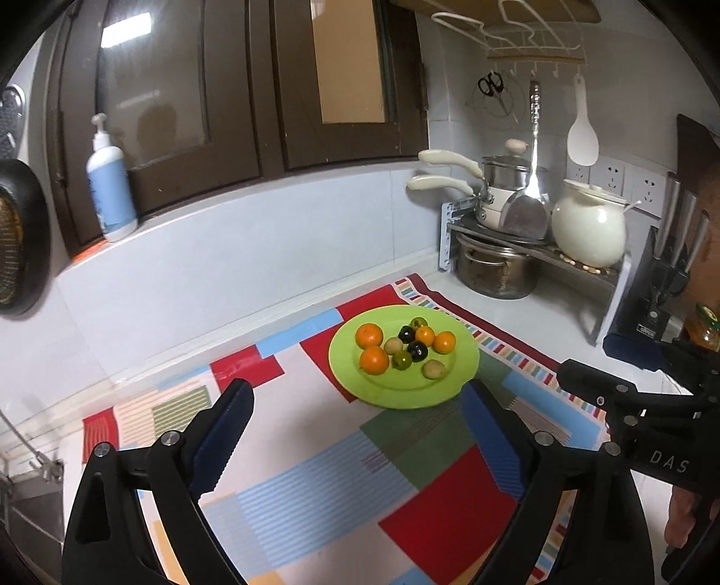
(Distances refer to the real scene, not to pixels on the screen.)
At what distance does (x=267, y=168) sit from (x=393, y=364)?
14.65 inches

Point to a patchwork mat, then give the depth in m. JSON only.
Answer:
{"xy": [342, 472], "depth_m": 0.261}

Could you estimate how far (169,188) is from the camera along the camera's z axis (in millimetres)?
326

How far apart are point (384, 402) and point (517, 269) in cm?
36.9

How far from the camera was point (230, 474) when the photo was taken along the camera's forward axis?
0.256 metres

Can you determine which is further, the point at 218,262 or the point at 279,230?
the point at 279,230

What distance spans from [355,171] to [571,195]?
378mm

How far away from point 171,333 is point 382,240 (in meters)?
0.414

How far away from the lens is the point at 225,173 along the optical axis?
370mm

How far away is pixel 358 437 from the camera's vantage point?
30.0 cm

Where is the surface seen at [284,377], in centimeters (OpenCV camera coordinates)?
(-10.8, 10.7, 39.1)

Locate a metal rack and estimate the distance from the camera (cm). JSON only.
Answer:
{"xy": [530, 242], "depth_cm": 42.3}

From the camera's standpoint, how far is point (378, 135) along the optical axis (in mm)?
490

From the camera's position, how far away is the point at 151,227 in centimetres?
28.8

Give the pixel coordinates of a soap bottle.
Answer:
[110, 188]

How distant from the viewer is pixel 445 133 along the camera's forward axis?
20.34 inches

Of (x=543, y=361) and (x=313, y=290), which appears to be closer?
(x=543, y=361)

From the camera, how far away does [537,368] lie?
35.1 cm

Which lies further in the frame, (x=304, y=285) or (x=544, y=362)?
(x=304, y=285)

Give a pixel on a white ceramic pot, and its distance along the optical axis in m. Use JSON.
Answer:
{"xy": [587, 225], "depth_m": 0.307}

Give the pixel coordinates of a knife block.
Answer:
(666, 279)

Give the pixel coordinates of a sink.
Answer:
(31, 495)

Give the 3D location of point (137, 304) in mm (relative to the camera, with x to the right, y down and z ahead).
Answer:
(-319, -1, 310)
